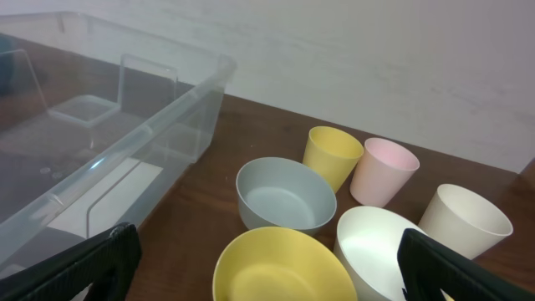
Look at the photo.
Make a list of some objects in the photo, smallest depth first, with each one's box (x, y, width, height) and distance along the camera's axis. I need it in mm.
yellow bowl: [212, 227, 145, 74], 271 mm
white cup: [419, 184, 94, 75], 281 mm
white bowl: [334, 206, 89, 95], 327 mm
pink cup: [350, 138, 70, 69], 346 mm
gray bowl: [237, 157, 100, 78], 369 mm
yellow cup: [303, 126, 61, 66], 401 mm
clear plastic bin: [0, 13, 236, 265], 413 mm

